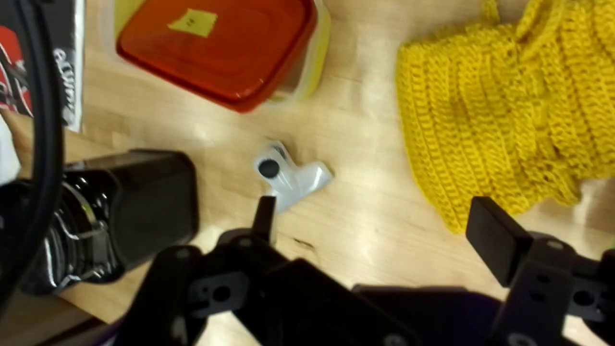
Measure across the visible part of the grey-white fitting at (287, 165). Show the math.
Real span ~ 7.4 cm
Edges: (272, 141), (306, 197)
Span in pixels = sqrt((306 - 272)**2 + (197 - 141)**2) = 66 px
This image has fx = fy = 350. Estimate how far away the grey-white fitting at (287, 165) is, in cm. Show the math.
Depth = focal length * real span / span in pixels = 350 * 7.4 / 66 = 39.2 cm
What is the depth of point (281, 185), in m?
0.373
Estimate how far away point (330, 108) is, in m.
0.371
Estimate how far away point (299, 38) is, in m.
0.254
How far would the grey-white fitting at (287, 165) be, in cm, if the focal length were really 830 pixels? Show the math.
Depth = focal length * real span / span in pixels = 830 * 7.4 / 66 = 93.1 cm
